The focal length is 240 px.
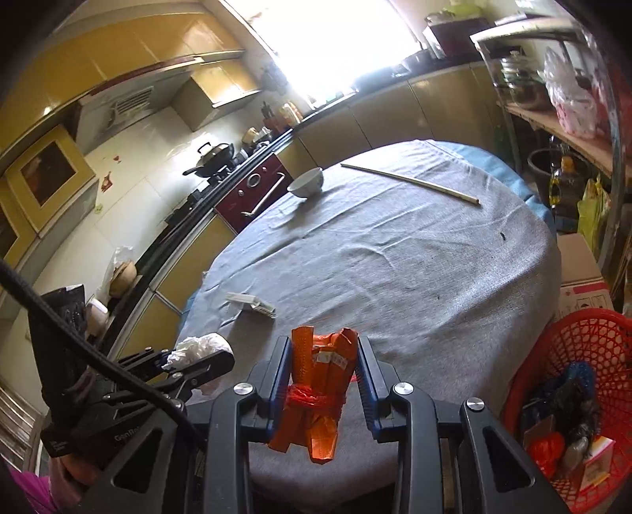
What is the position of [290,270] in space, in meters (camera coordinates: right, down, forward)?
(-0.057, -0.016, 0.464)

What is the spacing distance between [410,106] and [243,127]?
1.47 m

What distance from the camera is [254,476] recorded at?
205 millimetres

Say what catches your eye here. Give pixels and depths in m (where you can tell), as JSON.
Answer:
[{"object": "red mesh basket", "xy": [593, 336]}, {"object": "cardboard box", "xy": [581, 273]}, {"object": "wok", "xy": [215, 156], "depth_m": 1.203}]

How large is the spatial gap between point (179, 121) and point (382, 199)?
176.6 cm

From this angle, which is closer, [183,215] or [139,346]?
[139,346]

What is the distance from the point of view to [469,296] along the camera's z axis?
0.22 m

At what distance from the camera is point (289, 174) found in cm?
135.2

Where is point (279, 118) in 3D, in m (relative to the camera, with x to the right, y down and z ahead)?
(-0.360, -1.415, 1.798)

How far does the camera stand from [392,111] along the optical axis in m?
1.19

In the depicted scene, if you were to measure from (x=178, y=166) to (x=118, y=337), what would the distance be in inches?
49.51

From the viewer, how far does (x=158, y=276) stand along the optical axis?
0.70 m

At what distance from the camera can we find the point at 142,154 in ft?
3.55

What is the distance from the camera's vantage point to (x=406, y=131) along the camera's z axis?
124.8 cm

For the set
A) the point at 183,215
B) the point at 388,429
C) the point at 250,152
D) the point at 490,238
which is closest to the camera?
the point at 388,429

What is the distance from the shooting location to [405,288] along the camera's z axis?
0.28m

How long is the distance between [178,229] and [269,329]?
0.71 meters

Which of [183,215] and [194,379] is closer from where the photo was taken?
[194,379]
